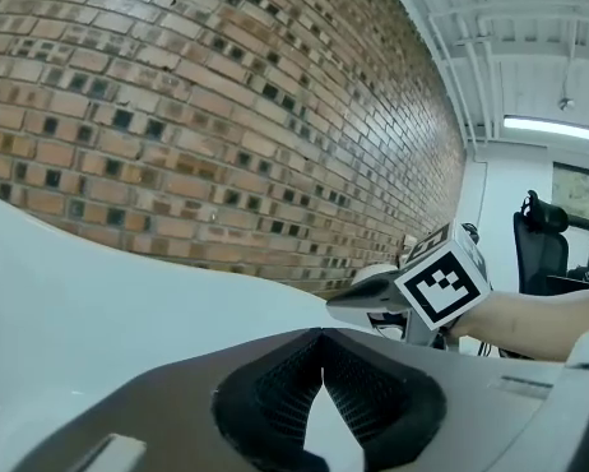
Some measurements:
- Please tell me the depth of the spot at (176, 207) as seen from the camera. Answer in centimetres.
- Roughly 47.1 centimetres.
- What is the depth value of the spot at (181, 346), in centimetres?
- Looks like 48.1 centimetres.
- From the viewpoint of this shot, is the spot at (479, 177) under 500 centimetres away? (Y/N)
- Y.
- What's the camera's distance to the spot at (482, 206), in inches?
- Its depth is about 77.2 inches.
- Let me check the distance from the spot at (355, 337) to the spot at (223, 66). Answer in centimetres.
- Close to 65.1 centimetres.
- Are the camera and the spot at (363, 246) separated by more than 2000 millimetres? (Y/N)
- N.
